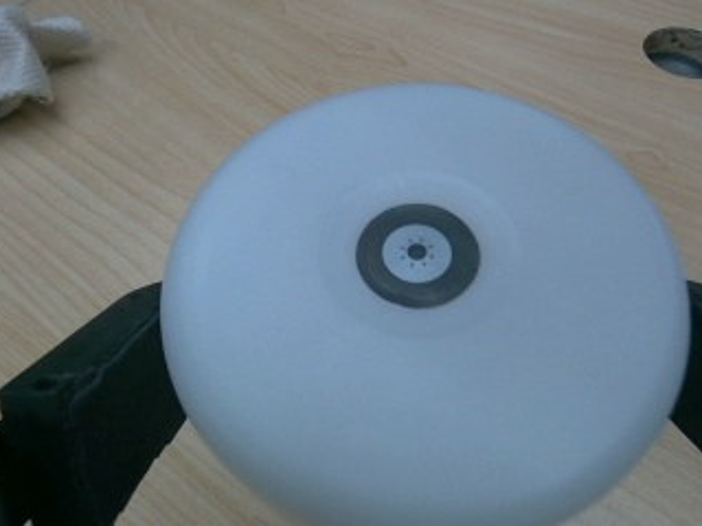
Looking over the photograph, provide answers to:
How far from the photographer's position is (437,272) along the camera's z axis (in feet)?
0.219

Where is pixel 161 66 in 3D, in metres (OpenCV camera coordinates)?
(-0.117, -0.122, 0.303)

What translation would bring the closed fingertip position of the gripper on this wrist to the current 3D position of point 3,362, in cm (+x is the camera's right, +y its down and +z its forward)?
(-15.9, 3.5, 9.3)

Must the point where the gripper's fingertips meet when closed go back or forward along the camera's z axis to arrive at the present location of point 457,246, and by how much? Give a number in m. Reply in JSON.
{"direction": "back", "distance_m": 0.043}

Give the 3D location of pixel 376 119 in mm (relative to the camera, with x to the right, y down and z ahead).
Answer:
(4, -25, 81)

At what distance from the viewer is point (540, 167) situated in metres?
0.076

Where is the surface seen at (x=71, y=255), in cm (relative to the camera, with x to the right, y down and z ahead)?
(-13.1, -0.4, 23.1)

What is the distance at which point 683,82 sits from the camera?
258 millimetres

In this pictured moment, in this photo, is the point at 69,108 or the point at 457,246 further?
the point at 69,108

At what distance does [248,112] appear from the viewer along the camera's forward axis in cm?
27.3

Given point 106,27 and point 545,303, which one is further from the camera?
point 106,27

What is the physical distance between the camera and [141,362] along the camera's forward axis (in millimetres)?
71

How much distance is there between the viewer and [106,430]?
65 mm

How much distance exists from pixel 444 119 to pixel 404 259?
0.029 m

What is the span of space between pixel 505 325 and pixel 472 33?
0.936 ft

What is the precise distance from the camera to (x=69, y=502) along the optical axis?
62mm

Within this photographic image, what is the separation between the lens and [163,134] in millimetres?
269

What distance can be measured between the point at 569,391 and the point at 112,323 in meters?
0.065

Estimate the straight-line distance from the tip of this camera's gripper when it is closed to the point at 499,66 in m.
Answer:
0.218

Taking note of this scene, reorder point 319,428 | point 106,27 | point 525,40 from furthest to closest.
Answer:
point 106,27 → point 525,40 → point 319,428

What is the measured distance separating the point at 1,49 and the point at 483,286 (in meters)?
0.310

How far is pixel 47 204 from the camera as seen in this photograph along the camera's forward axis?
0.817ft

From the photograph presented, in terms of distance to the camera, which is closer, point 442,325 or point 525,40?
point 442,325

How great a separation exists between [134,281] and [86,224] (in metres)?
0.046

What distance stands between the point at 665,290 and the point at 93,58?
0.351 metres

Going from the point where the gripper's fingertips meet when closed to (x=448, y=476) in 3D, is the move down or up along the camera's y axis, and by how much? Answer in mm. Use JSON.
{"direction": "down", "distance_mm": 17}

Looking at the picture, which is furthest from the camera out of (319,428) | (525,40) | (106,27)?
(106,27)
